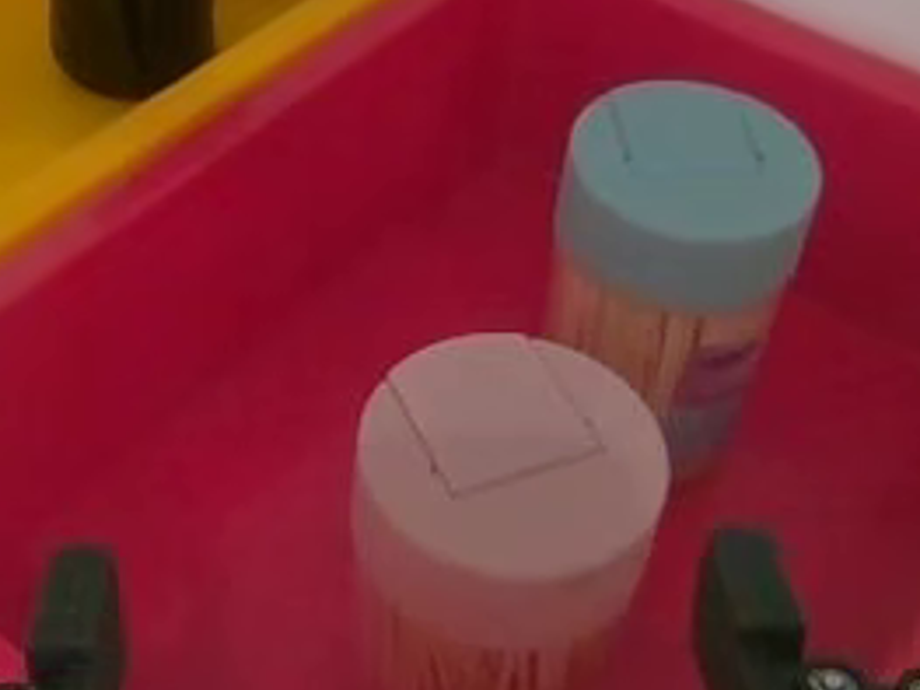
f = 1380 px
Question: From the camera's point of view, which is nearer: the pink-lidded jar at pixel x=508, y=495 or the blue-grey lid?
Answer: The pink-lidded jar.

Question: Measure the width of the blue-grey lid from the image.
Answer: 4.7 centimeters.

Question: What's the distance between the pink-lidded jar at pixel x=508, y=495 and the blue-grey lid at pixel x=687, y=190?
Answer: 8.1 centimeters.

